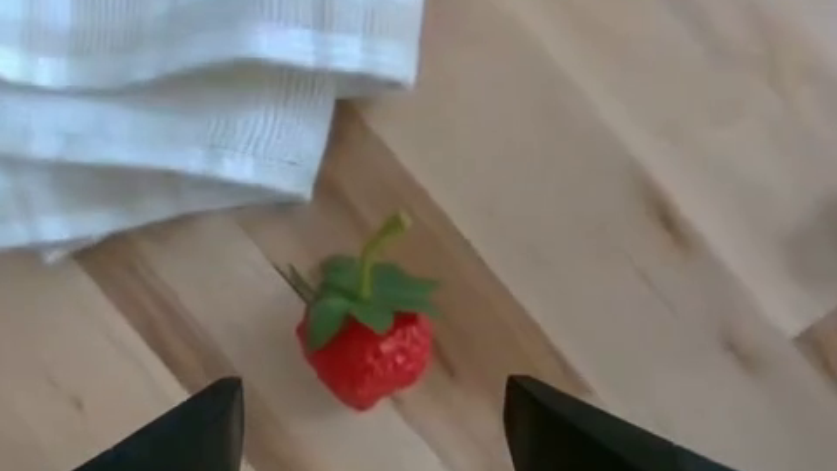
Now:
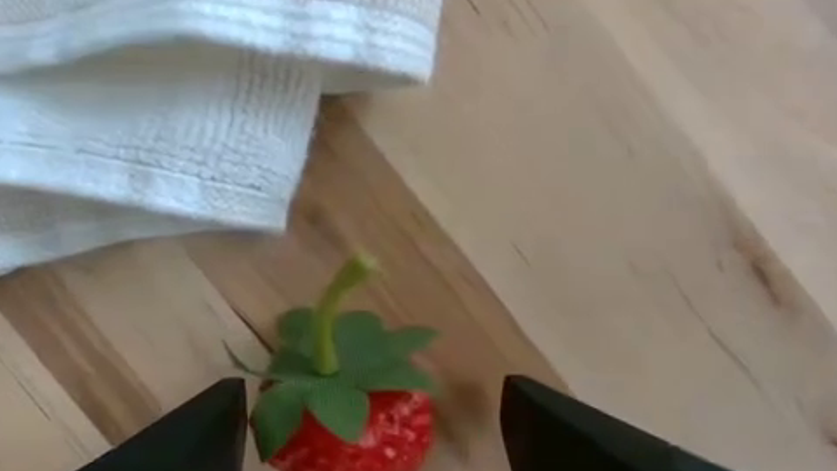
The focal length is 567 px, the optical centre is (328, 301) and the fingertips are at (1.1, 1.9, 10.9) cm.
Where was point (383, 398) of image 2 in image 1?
[402, 318]
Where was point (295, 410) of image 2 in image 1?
[337, 320]
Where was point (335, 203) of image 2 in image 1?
[347, 179]
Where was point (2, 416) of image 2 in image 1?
[89, 357]
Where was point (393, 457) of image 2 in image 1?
[403, 364]
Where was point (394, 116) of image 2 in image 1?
[390, 112]
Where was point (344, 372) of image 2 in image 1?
[373, 299]
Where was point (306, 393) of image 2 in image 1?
[347, 308]
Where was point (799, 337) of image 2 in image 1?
[697, 269]
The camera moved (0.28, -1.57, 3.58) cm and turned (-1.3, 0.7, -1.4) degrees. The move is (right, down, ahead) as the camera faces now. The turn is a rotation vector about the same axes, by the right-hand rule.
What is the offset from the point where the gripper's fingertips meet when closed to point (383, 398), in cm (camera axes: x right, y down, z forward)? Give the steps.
Match in image 1: (402, 318)
Lens distortion: small
With the camera's turn undone = (402, 318) rotated by (1.3, -0.7, 1.4) degrees = (395, 307)
Parallax in y = 307 - 398 = -91 px
Pixels from centre = 307 - 301 = 6 px
Depth = (focal length * move down - pixels from centre * move ahead) / parallax = (567 * (-1.57) - 6 * 3.58) / (-91) = (-890.19 - 21.48) / (-91) = -911.67 / (-91) = 10.0 cm
Right of the camera = (x - centre x) * depth / focal length = (383 - 328) * 10.0 / 567 = 1.0 cm
Down from the camera = (y - centre y) * depth / focal length = (398 - 301) * 10.0 / 567 = 1.7 cm
From the fingertips = (right, down, depth) - fingertips = (1.0, 1.7, 10.0) - (1.1, 1.9, 10.9) = (-0.1, -0.2, -0.9) cm
Between the fingers? yes
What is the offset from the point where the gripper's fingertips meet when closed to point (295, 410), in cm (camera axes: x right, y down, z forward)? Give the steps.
Match in image 1: (337, 320)
Lens distortion: small
With the camera's turn undone = (337, 320) rotated by (1.3, -0.7, 1.4) degrees = (330, 307)
Parallax in y = 307 - 410 = -103 px
Pixels from centre = 307 - 301 = 6 px
Depth = (focal length * move down - pixels from centre * move ahead) / parallax = (567 * (-1.57) - 6 * 3.58) / (-103) = (-890.19 - 21.48) / (-103) = -911.67 / (-103) = 8.9 cm
Right of the camera = (x - centre x) * depth / focal length = (295 - 328) * 8.9 / 567 = -0.5 cm
Down from the camera = (y - centre y) * depth / focal length = (410 - 301) * 8.9 / 567 = 1.7 cm
From the fingertips = (right, down, depth) - fingertips = (-0.5, 1.7, 8.9) - (1.1, 1.9, 10.9) = (-1.6, -0.2, -2.0) cm
Between the fingers? yes
